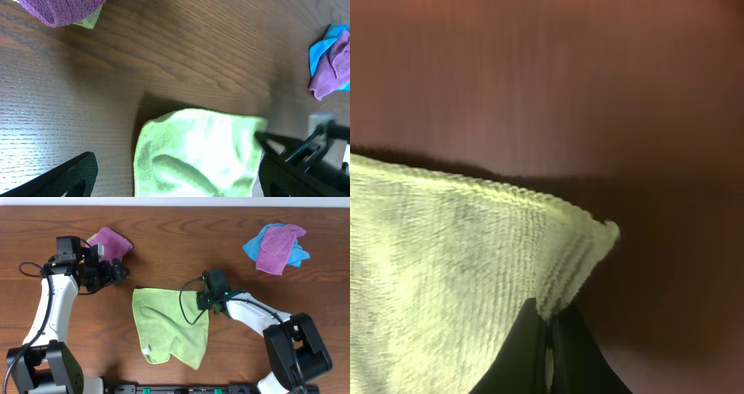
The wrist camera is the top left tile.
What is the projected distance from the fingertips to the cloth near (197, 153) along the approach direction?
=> approx. 15.1 centimeters
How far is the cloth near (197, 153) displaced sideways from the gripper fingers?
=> 3.5 centimeters to the right
